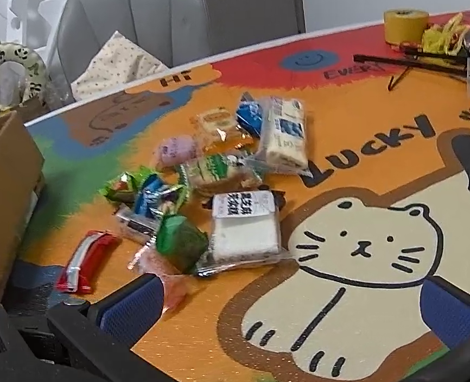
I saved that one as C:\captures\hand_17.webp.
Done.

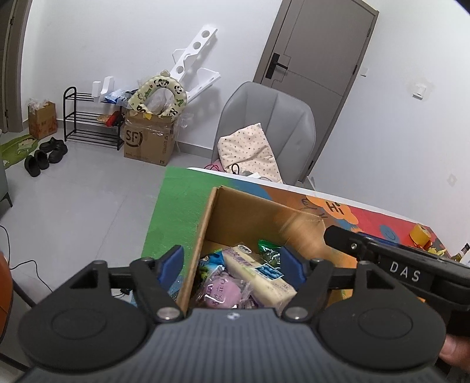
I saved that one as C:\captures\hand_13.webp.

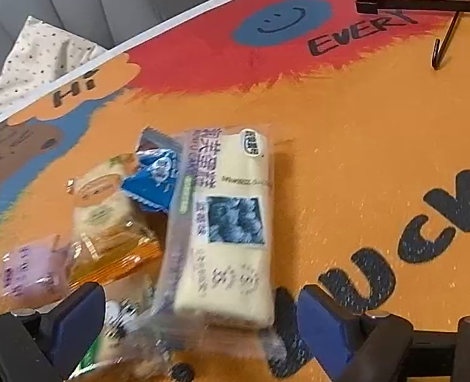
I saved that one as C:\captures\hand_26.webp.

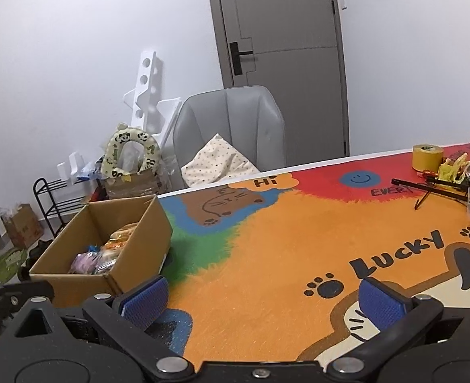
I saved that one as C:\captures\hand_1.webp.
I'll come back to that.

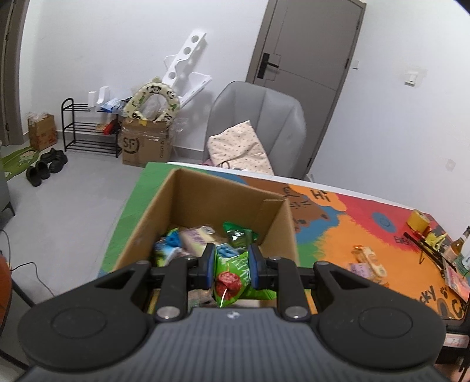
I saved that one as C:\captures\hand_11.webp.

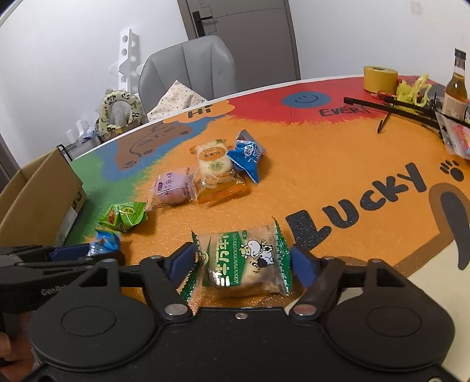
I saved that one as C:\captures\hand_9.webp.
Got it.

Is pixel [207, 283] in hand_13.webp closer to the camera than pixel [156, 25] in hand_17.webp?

yep

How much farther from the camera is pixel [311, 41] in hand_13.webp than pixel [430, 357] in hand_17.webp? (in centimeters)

120.5 centimetres

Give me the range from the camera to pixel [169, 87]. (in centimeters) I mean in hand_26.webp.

~38.1 centimetres

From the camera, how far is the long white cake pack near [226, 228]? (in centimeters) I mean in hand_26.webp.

~20.5 centimetres

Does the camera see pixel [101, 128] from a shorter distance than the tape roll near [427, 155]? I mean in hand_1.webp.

nope

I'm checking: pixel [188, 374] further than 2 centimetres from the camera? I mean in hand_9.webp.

yep

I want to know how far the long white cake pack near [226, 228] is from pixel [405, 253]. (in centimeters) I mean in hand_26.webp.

~8.2 centimetres

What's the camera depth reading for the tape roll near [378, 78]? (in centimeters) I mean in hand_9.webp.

~33.7 centimetres

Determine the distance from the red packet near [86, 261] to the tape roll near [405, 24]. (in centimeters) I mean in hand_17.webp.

~58.7 centimetres

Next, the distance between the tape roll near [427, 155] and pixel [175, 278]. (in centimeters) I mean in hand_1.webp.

~60.1 centimetres

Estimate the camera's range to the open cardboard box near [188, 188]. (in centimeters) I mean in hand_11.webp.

~29.5 centimetres

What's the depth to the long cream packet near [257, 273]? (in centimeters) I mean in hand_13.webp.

~24.1 centimetres

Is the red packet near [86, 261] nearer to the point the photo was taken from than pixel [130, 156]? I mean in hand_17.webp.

yep

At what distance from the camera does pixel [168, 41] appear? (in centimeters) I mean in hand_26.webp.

~45.7 centimetres

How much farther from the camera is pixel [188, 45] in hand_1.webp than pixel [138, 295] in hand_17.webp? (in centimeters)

178.0 centimetres

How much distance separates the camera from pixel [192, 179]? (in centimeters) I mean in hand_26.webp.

~22.7 centimetres

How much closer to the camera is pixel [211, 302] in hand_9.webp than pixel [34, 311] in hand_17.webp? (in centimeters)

17.6 centimetres

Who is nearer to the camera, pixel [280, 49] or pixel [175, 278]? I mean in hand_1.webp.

pixel [175, 278]

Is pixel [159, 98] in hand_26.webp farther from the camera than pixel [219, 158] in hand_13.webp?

nope

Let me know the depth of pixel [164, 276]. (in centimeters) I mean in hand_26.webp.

~19.3 centimetres

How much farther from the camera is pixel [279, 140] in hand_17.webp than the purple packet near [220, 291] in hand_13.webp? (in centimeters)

18.1 centimetres

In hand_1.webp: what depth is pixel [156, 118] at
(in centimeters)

~200.5 centimetres

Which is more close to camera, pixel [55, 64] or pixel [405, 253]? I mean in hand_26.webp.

pixel [405, 253]

